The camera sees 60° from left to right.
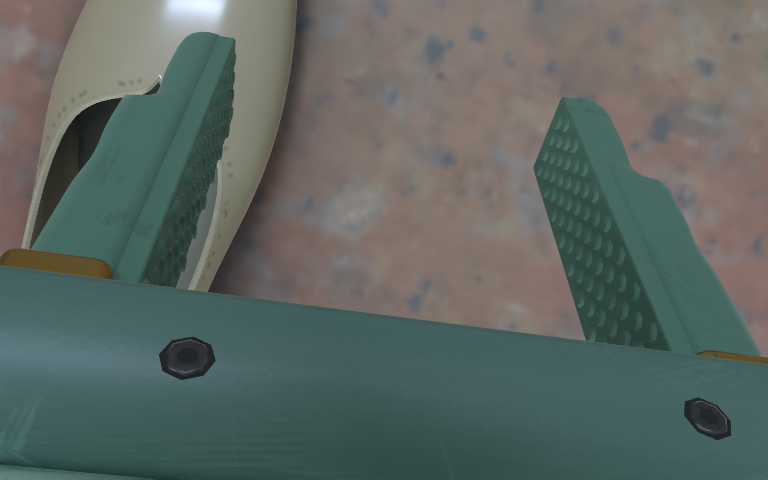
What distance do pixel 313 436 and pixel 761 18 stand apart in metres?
0.27

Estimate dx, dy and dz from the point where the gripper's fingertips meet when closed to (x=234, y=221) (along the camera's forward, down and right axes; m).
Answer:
(0.090, 0.023, -0.056)

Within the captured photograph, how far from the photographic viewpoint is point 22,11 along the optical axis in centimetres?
25.0

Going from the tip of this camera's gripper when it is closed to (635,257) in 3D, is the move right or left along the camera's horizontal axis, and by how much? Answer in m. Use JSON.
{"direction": "right", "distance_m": 0.038}

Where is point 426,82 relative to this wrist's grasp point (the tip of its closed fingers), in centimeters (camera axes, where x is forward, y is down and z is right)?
(10.8, -3.1, 1.4)

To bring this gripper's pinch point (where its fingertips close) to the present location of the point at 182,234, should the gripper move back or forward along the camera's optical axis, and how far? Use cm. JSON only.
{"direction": "back", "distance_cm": 4.1}

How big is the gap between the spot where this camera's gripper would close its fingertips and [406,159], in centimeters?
11.3

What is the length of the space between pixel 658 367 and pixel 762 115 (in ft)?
0.77

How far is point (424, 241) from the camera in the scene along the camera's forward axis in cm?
26.9

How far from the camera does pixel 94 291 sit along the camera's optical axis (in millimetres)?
64

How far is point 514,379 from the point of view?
6.5 cm

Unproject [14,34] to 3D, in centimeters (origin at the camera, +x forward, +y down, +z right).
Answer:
(25.2, -7.7, -13.9)

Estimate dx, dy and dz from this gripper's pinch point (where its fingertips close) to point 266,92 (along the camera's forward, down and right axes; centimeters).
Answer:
(8.5, -2.2, -4.4)

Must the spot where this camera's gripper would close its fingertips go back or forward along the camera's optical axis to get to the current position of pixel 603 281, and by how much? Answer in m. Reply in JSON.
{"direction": "back", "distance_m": 0.035}

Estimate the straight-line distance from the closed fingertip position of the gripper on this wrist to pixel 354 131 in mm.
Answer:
112

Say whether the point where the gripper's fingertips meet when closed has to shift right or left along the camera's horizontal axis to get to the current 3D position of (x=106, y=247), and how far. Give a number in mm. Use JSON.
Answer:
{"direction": "left", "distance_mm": 38}

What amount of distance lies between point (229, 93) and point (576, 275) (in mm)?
78

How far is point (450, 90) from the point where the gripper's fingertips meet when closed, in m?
0.12

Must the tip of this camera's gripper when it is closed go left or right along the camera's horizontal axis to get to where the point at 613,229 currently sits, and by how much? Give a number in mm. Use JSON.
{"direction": "right", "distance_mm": 37}

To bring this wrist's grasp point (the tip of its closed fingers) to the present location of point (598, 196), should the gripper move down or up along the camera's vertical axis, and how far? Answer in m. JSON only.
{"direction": "down", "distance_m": 0.022}
